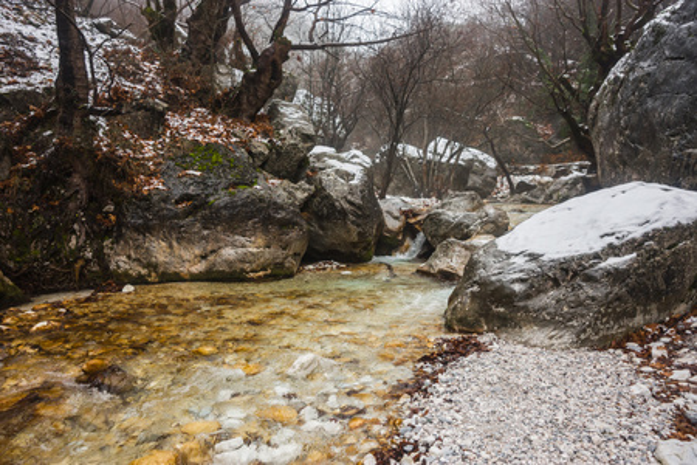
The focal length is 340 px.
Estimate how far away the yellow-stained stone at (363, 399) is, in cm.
247.9
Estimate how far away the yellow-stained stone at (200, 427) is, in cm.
214.3
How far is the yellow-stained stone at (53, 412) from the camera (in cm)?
229.7
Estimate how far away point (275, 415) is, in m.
2.30
